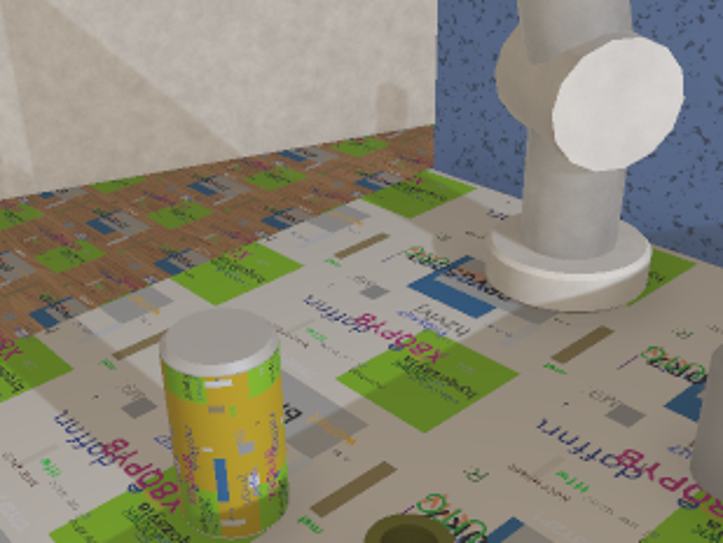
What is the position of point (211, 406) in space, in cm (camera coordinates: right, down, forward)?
(-7.9, 7.1, 49.0)

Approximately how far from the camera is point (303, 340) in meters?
0.729

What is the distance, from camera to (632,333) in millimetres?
735

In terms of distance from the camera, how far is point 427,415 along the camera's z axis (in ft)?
2.118

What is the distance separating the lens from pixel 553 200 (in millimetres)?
747

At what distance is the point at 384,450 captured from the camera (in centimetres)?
61.3

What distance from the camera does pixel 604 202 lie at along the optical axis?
2.444 ft

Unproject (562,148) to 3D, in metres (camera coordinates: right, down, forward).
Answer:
(0.141, -0.087, 0.695)

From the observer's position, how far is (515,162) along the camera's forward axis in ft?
3.161

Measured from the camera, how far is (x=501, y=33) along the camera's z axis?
921 millimetres

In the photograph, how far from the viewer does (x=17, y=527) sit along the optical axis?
54.6 cm
